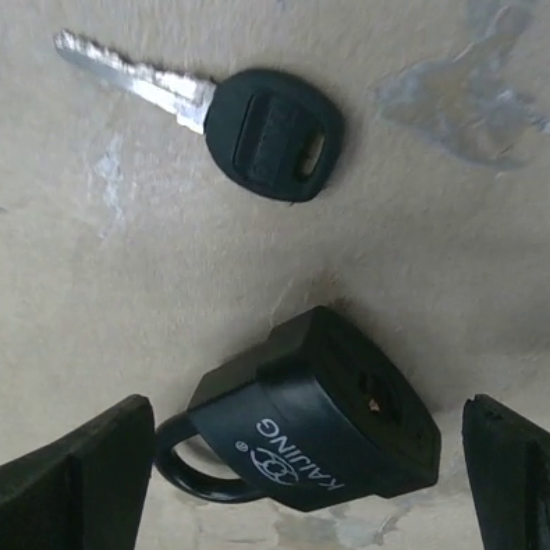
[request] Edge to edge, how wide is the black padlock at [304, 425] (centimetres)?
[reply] approx. 4.9cm
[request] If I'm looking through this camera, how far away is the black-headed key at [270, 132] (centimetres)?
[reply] approx. 12.7cm
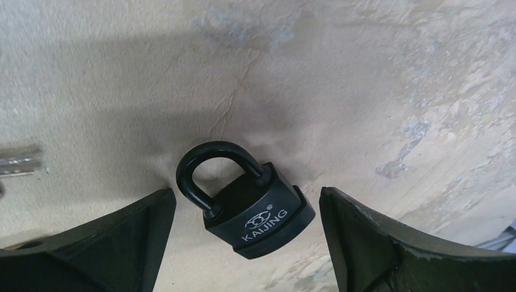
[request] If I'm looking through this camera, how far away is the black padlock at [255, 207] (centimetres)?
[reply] approx. 14.4cm
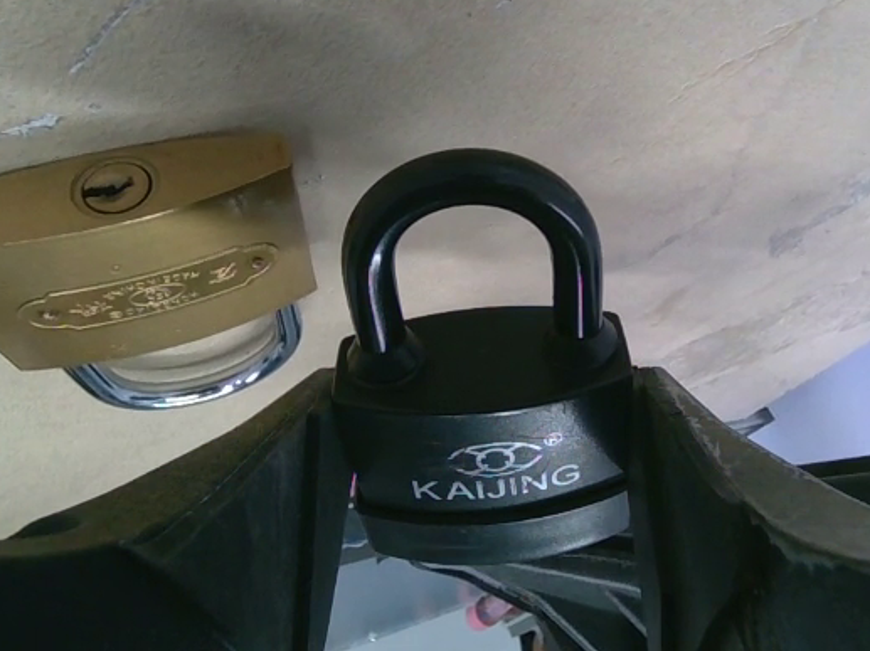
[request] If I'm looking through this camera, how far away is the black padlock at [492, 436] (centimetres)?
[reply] approx. 11.9cm
